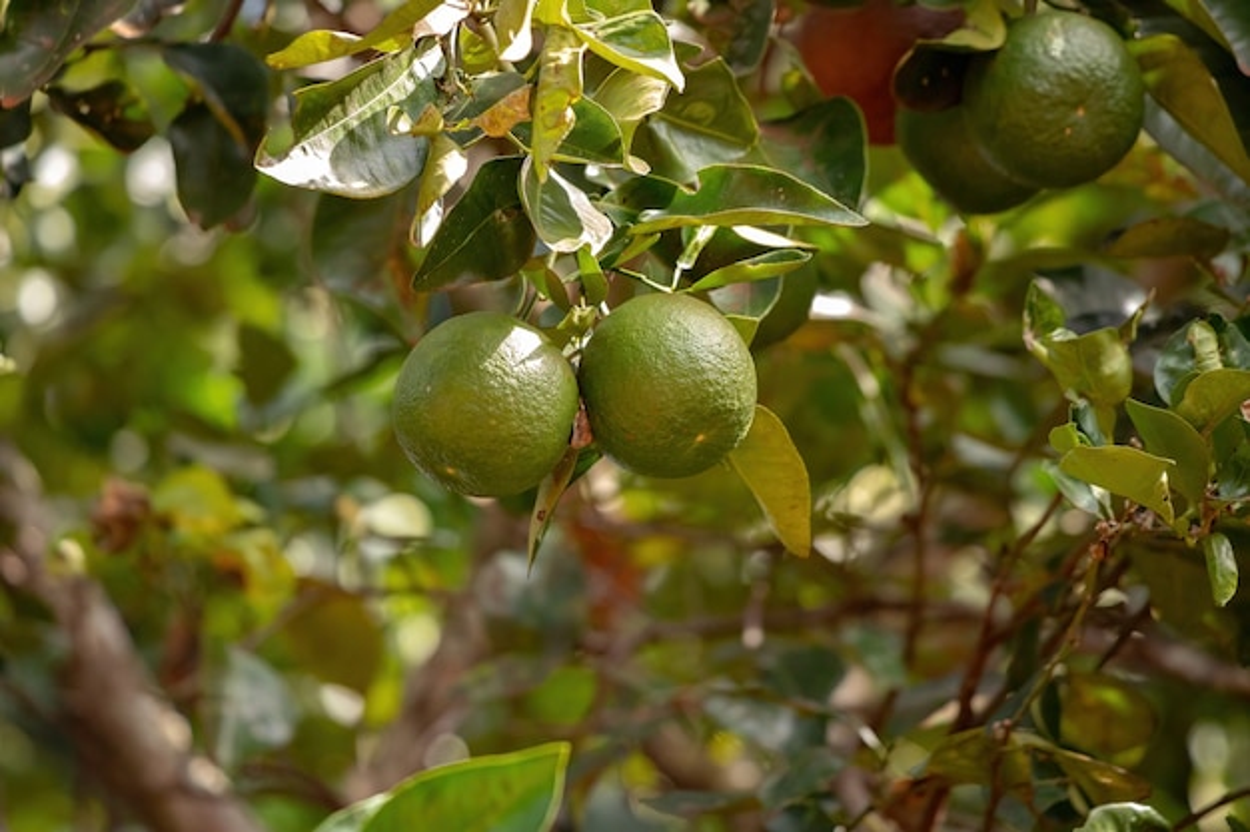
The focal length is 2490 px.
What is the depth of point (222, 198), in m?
1.137
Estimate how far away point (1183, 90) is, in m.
1.062
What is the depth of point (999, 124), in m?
1.036
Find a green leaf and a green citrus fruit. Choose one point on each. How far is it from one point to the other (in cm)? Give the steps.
Green leaf: pixel (747, 202), depth ~ 94.4 cm
Green citrus fruit: pixel (486, 404), depth ~ 88.3 cm
Offset across the image ~ 12.3 cm
Depth offset = 94.4 - 88.3 = 6.1 cm
Total distance = sqrt(offset across the image**2 + depth offset**2) = sqrt(12.3**2 + 6.1**2) = 13.7 cm
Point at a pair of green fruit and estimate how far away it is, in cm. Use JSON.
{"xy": [536, 394], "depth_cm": 88.9}
